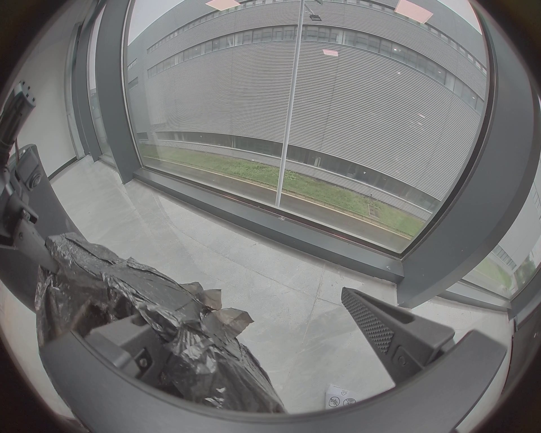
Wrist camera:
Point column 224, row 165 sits 47 cm from the camera.
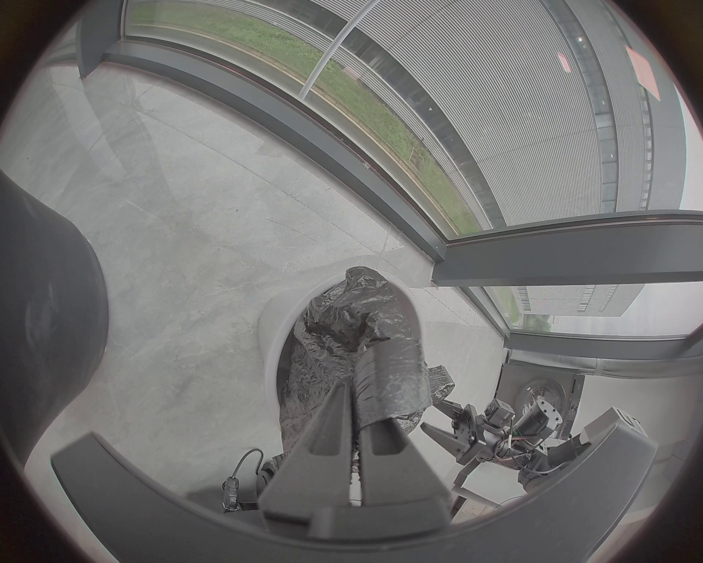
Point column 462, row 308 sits 84 cm from the camera.
